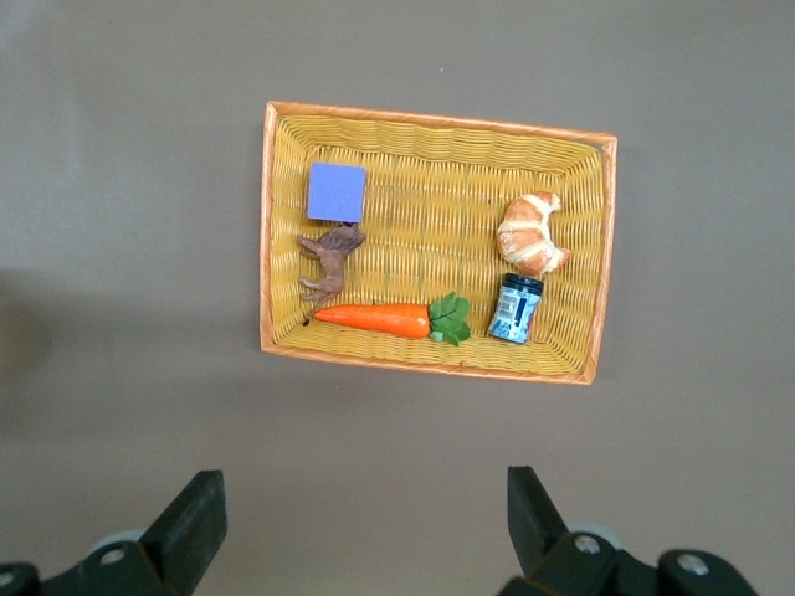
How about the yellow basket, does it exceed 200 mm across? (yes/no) yes
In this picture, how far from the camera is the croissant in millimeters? 555 mm
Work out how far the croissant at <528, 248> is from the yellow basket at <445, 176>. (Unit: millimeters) 135 mm
